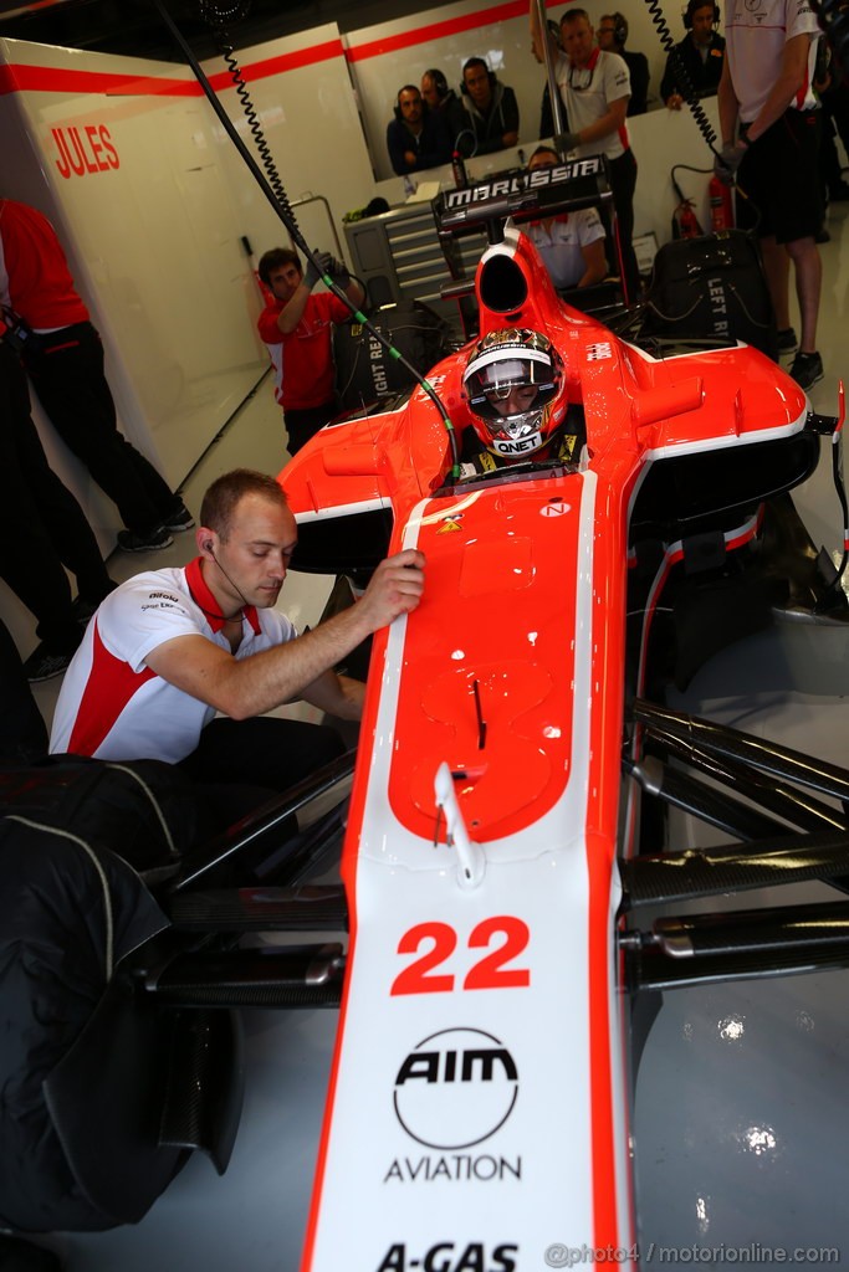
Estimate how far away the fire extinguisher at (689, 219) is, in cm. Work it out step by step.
Edges: (684, 198), (684, 239)
Real size ≈ 31.0 cm
Size in the image = 239 − 198 = 41 px
Focal length ≈ 1000 px
Depth = focal length × real size / size in the image = 1000 × 31.0 / 41 = 756.1 cm
